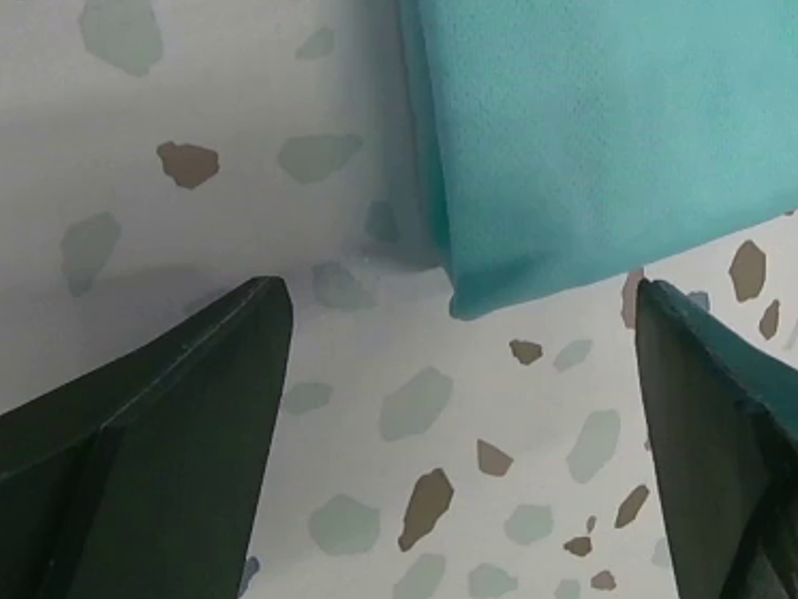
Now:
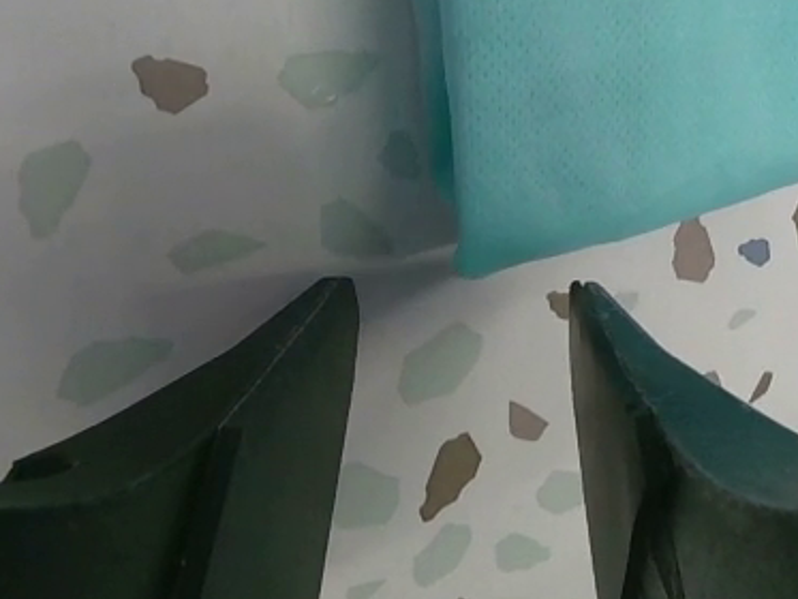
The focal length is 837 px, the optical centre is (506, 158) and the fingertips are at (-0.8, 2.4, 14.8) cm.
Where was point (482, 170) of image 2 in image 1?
[472, 227]
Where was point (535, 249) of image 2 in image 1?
[516, 293]
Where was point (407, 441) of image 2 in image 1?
[386, 475]
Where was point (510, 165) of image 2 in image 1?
[494, 222]
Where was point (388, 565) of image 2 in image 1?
[370, 592]
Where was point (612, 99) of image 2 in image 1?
[577, 163]
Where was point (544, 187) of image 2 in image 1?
[523, 239]
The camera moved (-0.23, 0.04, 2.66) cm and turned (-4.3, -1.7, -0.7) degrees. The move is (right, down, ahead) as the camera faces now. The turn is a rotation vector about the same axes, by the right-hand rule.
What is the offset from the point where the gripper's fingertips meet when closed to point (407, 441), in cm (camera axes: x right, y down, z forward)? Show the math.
Same point in image 1: (386, 475)
Lens distortion: small
Without the rotation = (386, 475) rotated by (4.3, 1.7, 0.7) degrees = (411, 403)
Parallax in y = 403 - 441 = -38 px
Pixels from centre = 403 - 158 = 245 px
Depth = (focal length * move down - pixels from centre * move ahead) / parallax = (837 * 0.04 - 245 * 2.66) / (-38) = (33.48 - 651.7) / (-38) = -618.22 / (-38) = 16.3 cm
Right of the camera = (x - centre x) * depth / focal length = (407 - 506) * 16.3 / 837 = -1.9 cm
Down from the camera = (y - centre y) * depth / focal length = (441 - 158) * 16.3 / 837 = 5.5 cm
From the fingertips = (right, down, depth) - fingertips = (-1.9, 5.5, 16.3) - (-0.8, 2.4, 14.8) = (-1.1, 3.1, 1.5) cm
If I closed now, would that point be between the fingertips? no
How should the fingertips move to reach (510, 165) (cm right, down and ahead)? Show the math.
Same point in image 1: (494, 222)
Lens distortion: small
Without the rotation = (494, 222) rotated by (4.3, 1.7, 0.7) degrees = (518, 159)
Parallax in x = 518 - 510 = 8 px, too small to triangulate
Depth: about 14.5 cm
Right of the camera = (x - centre x) * depth / focal length = (510 - 506) * 14.5 / 837 = 0.1 cm
Down from the camera = (y - centre y) * depth / focal length = (165 - 158) * 14.5 / 837 = 0.1 cm
From the fingertips = (right, down, depth) - fingertips = (0.1, 0.1, 14.5) - (-0.8, 2.4, 14.8) = (0.9, -2.3, -0.3) cm
If I closed now, would that point be between the fingertips? no
